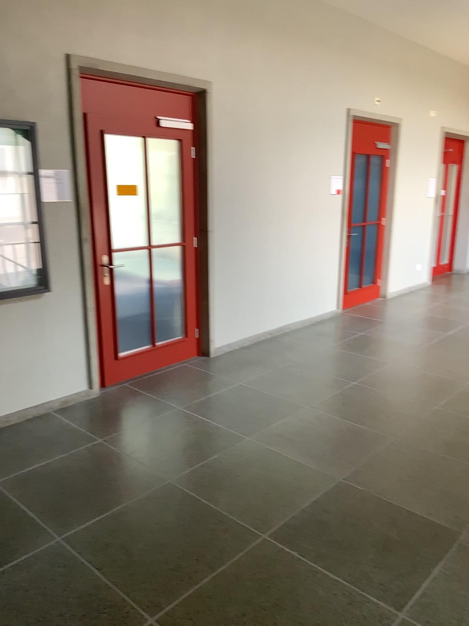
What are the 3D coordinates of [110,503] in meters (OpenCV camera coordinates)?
(-0.64, 1.02, 2.70)

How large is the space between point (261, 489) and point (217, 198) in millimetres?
2816

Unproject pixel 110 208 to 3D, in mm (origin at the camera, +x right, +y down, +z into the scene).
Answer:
(-959, -761, 4039)

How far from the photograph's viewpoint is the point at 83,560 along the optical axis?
2.30m

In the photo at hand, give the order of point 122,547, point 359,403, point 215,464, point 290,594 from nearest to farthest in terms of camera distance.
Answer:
point 290,594, point 122,547, point 215,464, point 359,403

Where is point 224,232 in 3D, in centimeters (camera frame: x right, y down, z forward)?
(-8, -70, 493)

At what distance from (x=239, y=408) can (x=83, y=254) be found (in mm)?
1624

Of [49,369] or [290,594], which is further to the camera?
[49,369]

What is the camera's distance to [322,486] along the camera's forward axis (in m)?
2.87

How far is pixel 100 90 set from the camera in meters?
3.79

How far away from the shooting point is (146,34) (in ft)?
12.9

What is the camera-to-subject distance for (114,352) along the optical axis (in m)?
4.30

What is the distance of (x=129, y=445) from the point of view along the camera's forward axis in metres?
3.31

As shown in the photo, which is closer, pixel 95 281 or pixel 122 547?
pixel 122 547

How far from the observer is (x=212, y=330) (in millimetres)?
4980

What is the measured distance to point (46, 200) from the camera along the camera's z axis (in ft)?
11.7

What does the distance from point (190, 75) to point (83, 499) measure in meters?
3.34

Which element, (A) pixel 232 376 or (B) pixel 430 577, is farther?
(A) pixel 232 376

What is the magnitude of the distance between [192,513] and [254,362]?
7.65 feet

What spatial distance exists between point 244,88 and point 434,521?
3885 mm

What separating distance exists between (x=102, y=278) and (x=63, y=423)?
110 cm

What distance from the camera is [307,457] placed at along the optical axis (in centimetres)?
318

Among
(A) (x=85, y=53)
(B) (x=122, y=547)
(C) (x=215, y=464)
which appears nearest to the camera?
(B) (x=122, y=547)
